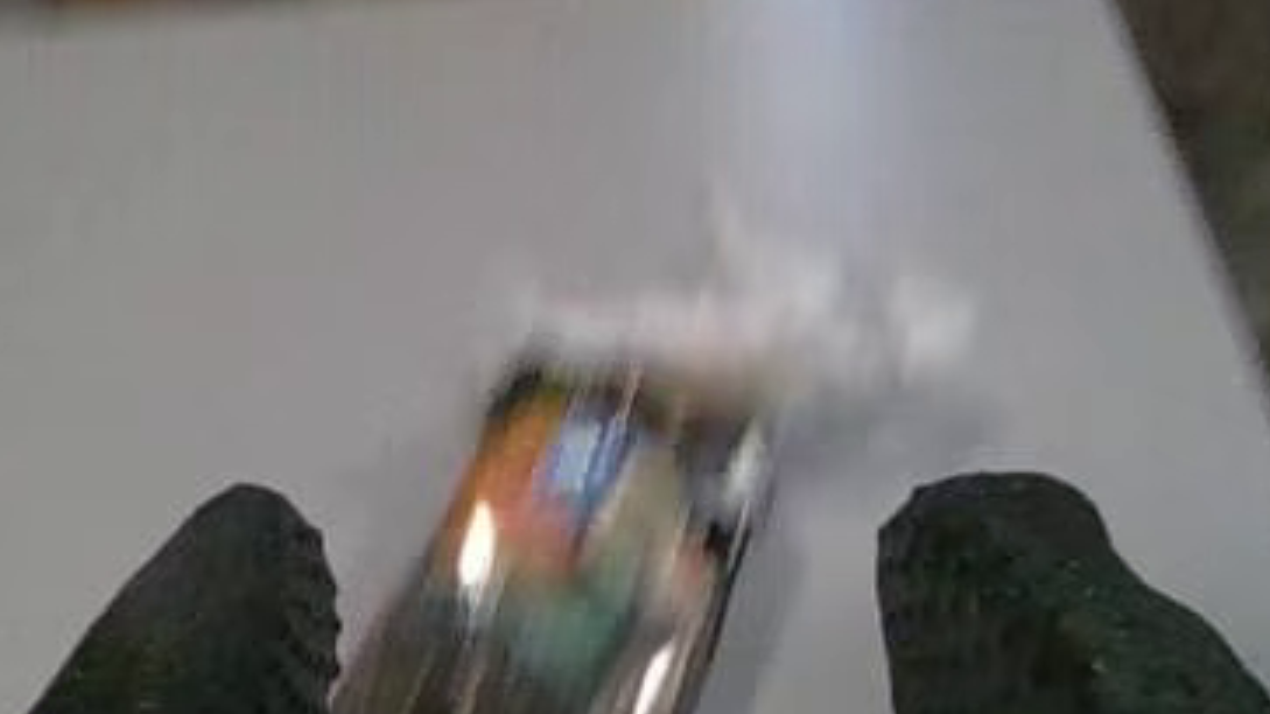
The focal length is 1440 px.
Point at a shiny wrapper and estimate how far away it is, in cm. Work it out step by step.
Location: (565, 652)
Endpoints: (401, 591), (697, 698)
Apparent span = √((697 - 401)² + (698 - 591)²) = 315 px
Physical span ≈ 5.1 cm
Distance from the camera = focal length · physical span / apparent span = 1440 · 5.1 / 315 = 23.3 cm
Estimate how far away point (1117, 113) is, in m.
0.408
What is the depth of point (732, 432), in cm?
27.2
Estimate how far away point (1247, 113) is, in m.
0.919
